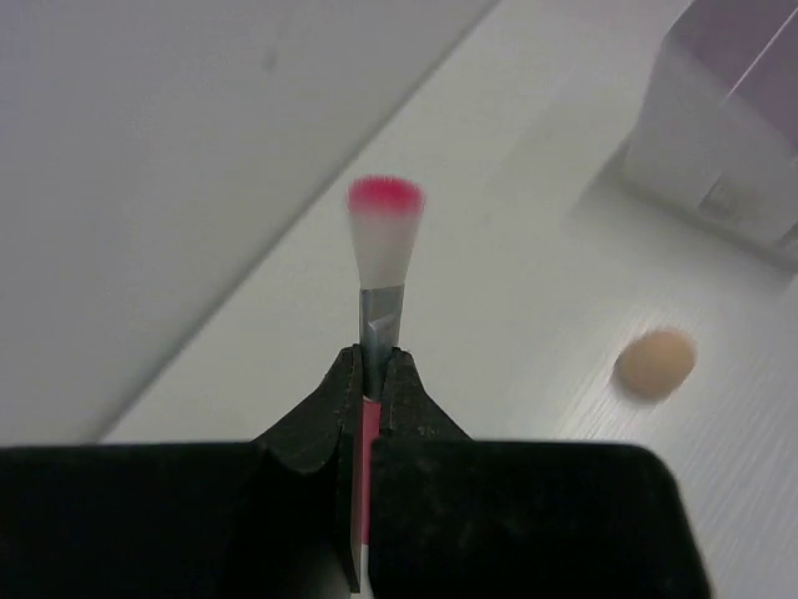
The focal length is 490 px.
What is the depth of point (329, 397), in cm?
10.5
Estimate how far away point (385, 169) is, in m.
0.44
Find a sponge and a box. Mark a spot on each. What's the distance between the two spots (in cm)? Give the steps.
Sponge: pixel (655, 362), depth ≈ 30.1 cm
Box: pixel (730, 151), depth ≈ 31.0 cm
Offset across the image ≈ 14.4 cm
Depth offset = 31.0 − 30.1 = 0.9 cm
Straight-line distance = √(offset across the image² + depth offset²) = √(14.4² + 0.9²) = 14.4 cm
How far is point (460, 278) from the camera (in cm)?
38.8
